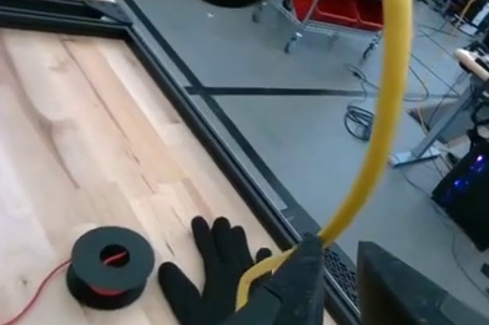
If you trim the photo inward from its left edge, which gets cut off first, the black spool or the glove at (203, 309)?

the black spool

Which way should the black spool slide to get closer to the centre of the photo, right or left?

right

